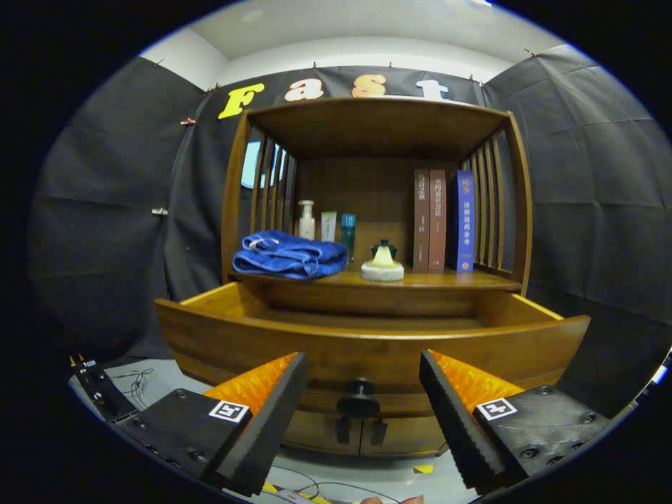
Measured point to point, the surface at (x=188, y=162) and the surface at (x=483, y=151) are 147.2 centimeters apart.
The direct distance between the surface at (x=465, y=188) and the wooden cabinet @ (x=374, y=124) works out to 26.8 centimeters.
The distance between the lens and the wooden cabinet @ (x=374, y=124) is 44.0 centimeters.
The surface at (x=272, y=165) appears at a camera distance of 54.7 centimeters.
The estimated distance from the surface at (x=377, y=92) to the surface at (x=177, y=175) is 130.4 centimeters.
